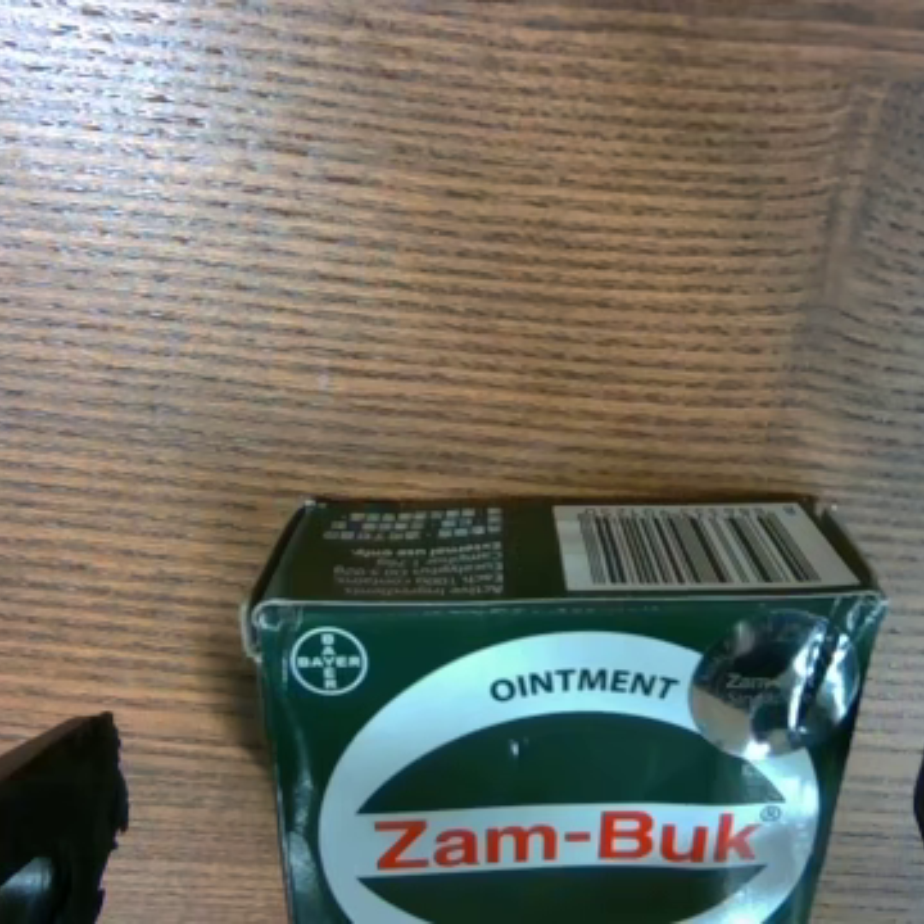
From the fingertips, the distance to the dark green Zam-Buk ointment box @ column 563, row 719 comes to 1.2 cm.
